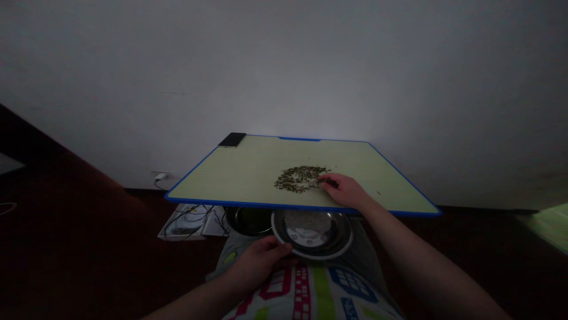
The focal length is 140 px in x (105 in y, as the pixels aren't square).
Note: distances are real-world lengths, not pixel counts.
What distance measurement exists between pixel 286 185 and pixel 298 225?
0.131 m

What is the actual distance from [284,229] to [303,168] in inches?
8.68

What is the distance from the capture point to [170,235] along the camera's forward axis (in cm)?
76.4

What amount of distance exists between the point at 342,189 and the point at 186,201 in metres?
0.348

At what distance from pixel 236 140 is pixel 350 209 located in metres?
0.501

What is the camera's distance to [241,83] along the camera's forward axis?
0.641m

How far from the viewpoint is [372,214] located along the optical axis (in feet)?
0.919

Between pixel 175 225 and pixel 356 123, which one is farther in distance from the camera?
pixel 175 225

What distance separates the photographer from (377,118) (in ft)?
1.948

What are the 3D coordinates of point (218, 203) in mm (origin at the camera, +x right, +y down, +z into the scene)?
(-149, 122, 310)

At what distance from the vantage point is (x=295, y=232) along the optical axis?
32.9 centimetres

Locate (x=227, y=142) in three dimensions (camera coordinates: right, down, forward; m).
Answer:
(-0.235, -0.097, 0.555)

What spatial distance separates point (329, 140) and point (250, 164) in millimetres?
386

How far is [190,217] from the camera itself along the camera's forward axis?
34.26 inches

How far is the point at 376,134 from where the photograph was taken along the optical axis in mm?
611

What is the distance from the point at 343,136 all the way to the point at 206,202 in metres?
0.598

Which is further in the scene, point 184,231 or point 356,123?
point 184,231

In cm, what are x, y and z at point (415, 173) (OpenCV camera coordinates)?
(53.4, 6.8, 58.7)

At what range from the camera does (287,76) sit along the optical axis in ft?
1.963

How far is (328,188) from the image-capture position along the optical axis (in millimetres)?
330
